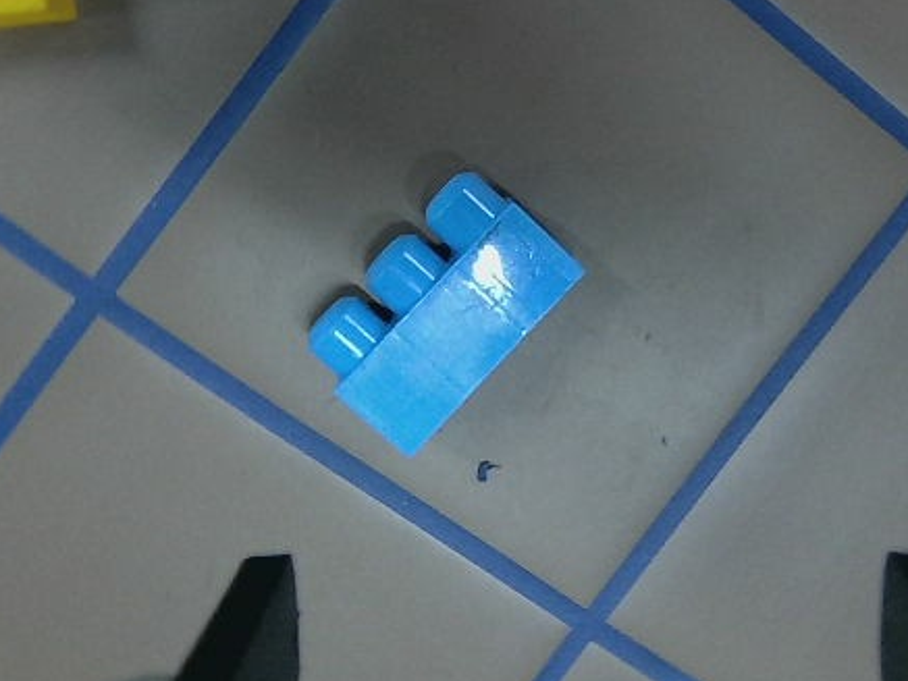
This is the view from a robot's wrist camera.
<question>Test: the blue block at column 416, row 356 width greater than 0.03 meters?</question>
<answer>yes</answer>
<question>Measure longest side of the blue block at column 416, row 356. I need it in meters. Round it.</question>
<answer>It measures roughly 0.09 meters.</answer>
